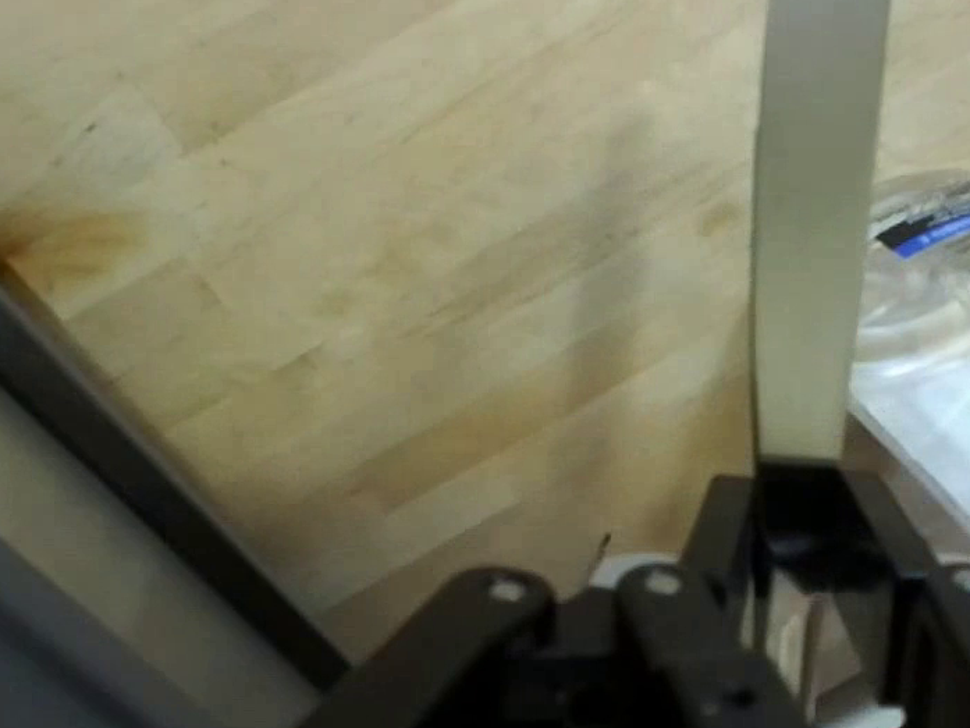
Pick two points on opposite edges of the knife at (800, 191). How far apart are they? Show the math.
Physical span ≈ 1.6 cm
Edge pixels: (753, 187), (872, 198)
Span in pixels = √((872 − 753)² + (198 − 187)²) = 120 px
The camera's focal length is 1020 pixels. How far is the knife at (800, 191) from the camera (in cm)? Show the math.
Distance from the camera = focal length × physical span ÷ span in pixels = 1020 × 1.6 ÷ 120 = 13.6 cm
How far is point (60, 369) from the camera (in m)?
0.27
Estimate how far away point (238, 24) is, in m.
0.28
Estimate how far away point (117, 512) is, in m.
0.28
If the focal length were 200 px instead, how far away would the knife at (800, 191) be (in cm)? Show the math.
Distance from the camera = focal length × physical span ÷ span in pixels = 200 × 1.6 ÷ 120 = 2.7 cm
